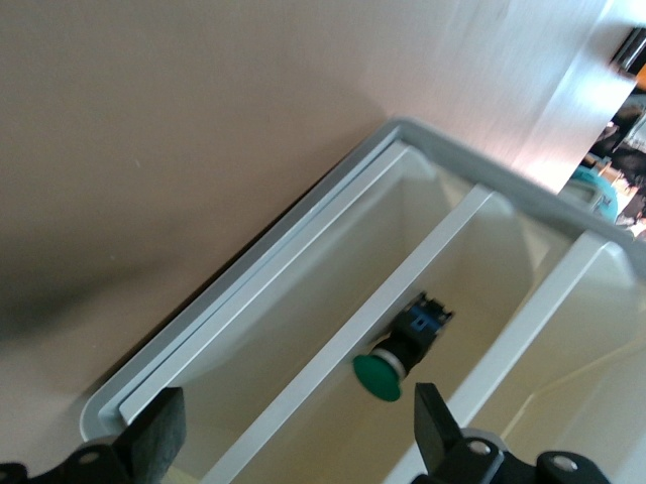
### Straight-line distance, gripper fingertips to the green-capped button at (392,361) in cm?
~10.5 cm

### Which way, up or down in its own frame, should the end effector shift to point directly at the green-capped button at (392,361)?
down

